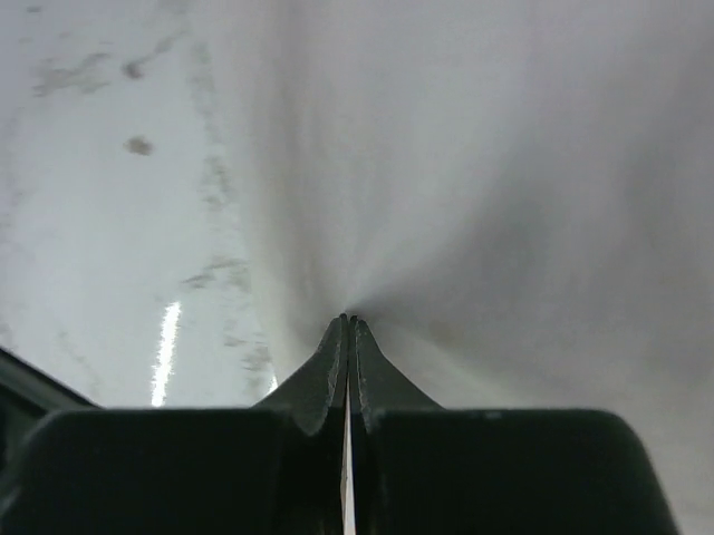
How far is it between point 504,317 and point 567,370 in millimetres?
25

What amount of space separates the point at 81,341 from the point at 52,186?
75 mm

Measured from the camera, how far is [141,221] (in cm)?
17.0

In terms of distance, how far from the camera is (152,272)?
178 millimetres

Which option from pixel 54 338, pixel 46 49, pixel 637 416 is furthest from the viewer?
pixel 54 338

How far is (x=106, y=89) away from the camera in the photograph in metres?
0.155

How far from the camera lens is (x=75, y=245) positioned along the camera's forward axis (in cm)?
18.8

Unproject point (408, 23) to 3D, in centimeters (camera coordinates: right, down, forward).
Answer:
(1.5, -6.6, 11.6)

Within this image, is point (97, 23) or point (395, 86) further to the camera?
point (97, 23)

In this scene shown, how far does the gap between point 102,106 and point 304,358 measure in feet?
0.390

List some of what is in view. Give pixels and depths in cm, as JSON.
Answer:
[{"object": "cream cloth t-shirt", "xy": [502, 167], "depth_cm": 12.0}]

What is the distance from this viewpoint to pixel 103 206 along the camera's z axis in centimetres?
17.5

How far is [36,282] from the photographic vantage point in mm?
205

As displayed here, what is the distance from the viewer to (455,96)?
0.118 meters

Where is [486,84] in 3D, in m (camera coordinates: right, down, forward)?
(0.035, -0.049, 0.115)

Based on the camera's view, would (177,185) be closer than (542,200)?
No

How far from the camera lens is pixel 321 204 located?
14.1 cm

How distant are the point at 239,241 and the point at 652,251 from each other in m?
0.128
